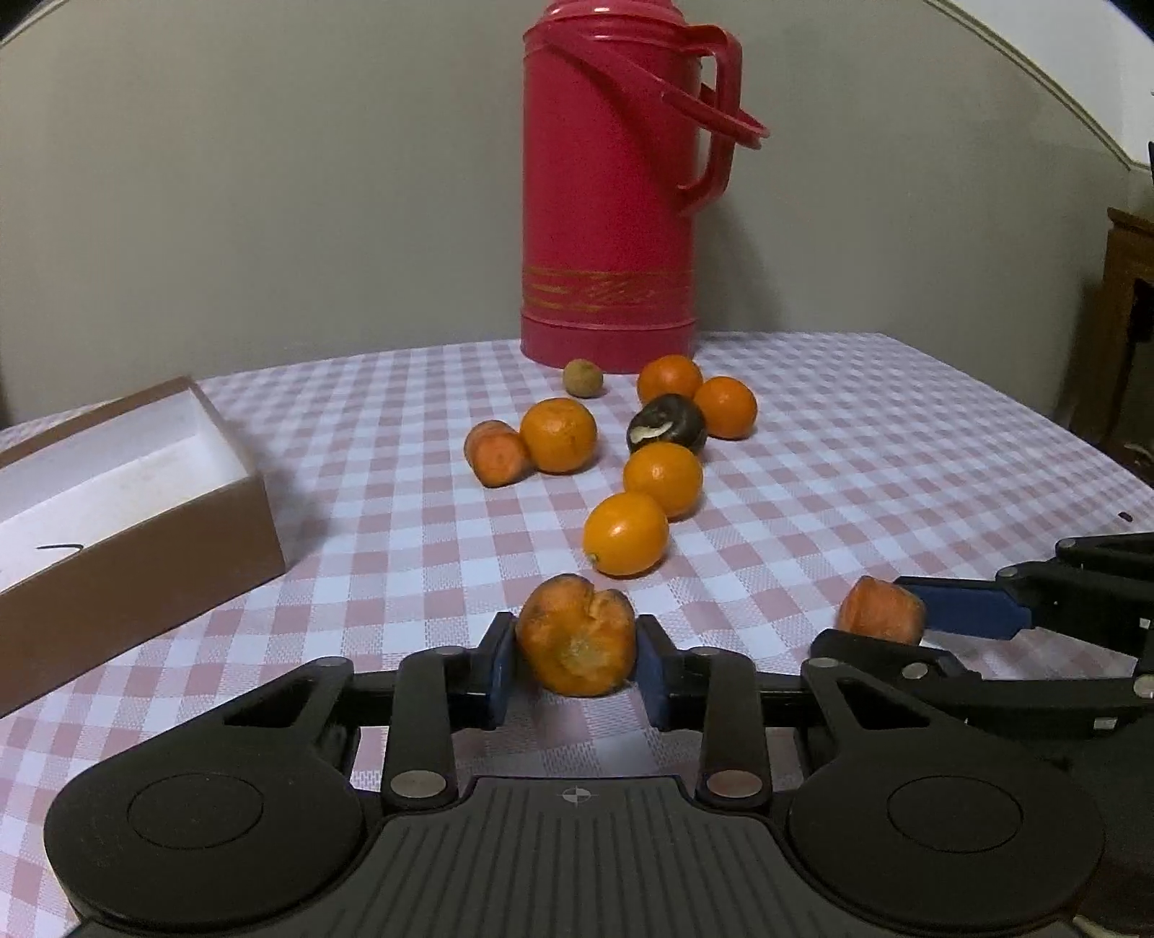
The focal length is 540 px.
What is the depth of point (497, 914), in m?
0.040
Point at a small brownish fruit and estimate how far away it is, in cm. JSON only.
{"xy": [583, 377], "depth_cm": 35.3}
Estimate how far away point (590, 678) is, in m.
0.144
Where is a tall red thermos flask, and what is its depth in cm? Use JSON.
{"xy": [613, 188], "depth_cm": 34.1}
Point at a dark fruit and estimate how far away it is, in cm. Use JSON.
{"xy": [668, 426], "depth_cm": 26.0}
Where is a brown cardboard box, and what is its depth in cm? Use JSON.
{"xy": [145, 549], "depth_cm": 14.6}
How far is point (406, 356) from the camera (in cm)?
45.4
